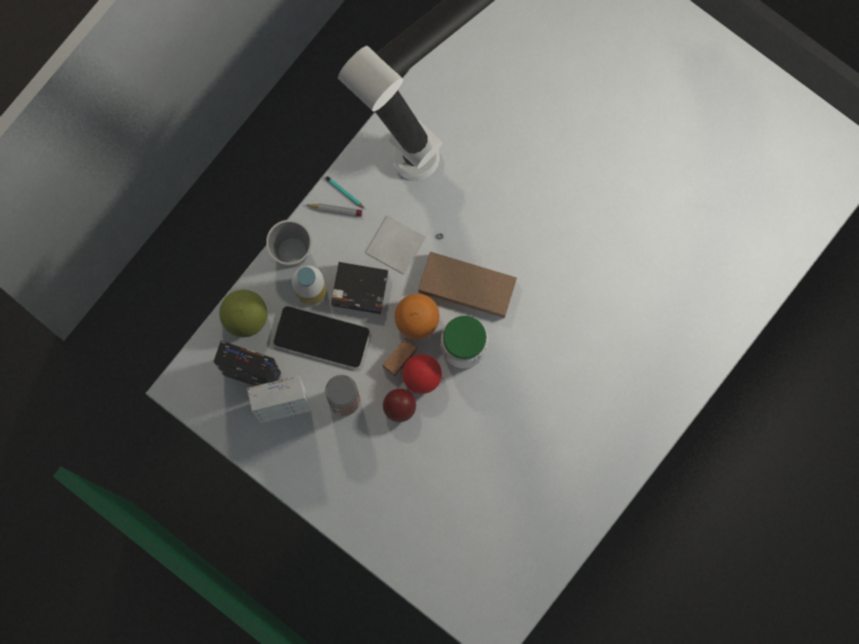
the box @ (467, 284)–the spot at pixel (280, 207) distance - 0.9 metres.
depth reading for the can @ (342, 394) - 3.3 metres.
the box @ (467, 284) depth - 3.4 metres.
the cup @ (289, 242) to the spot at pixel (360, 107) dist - 0.9 metres.
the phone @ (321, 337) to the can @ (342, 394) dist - 0.2 metres.
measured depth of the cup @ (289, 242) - 3.4 metres.
